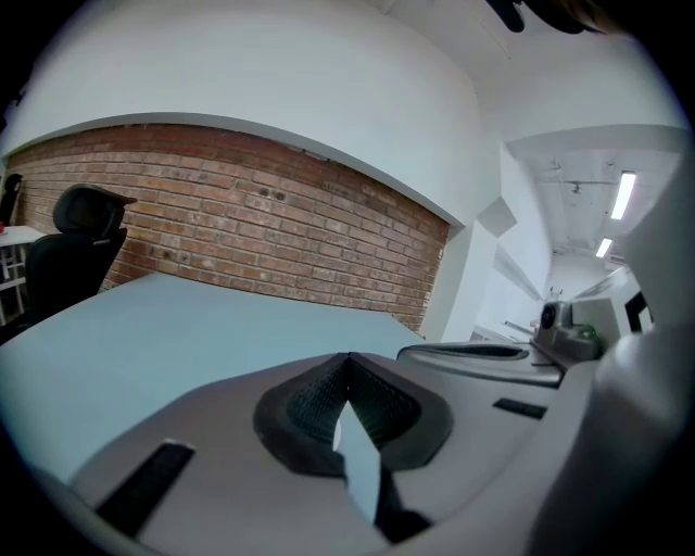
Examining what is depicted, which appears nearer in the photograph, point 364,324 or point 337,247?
point 364,324

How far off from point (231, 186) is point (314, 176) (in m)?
0.354

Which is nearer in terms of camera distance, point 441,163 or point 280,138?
point 280,138

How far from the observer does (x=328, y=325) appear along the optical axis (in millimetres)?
581

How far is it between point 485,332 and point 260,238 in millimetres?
1714

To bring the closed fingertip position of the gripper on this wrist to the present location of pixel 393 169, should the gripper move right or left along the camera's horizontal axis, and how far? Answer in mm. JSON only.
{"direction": "right", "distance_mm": 198}

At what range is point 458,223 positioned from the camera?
0.884m

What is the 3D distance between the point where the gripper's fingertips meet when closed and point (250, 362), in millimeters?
308

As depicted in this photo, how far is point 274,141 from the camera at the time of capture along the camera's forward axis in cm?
55.0

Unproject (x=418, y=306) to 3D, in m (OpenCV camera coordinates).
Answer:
(0.475, 0.212, 1.028)

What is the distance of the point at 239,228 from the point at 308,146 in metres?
0.439

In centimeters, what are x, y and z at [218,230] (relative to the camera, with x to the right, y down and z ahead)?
(-52.7, -18.2, 55.7)

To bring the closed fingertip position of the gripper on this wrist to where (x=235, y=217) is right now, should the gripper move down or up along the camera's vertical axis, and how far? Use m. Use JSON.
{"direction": "up", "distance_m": 0.289}

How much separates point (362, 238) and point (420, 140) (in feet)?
1.996

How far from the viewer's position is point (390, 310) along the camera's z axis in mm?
941

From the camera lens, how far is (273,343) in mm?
380

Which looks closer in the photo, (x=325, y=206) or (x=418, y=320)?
(x=325, y=206)

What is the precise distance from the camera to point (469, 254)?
0.854 metres

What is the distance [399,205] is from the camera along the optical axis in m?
0.829

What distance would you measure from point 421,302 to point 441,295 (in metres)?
0.135

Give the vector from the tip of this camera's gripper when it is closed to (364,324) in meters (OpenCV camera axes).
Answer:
(0.064, 0.157, 0.570)

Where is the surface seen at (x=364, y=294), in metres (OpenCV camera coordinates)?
(0.090, 0.105, 0.856)

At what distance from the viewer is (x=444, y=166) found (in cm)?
73.9

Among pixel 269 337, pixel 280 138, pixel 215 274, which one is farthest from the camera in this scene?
pixel 215 274

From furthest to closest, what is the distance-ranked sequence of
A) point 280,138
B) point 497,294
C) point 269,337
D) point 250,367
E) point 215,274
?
point 497,294 → point 215,274 → point 280,138 → point 269,337 → point 250,367

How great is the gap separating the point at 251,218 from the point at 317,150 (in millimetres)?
392

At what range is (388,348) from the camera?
0.517 m
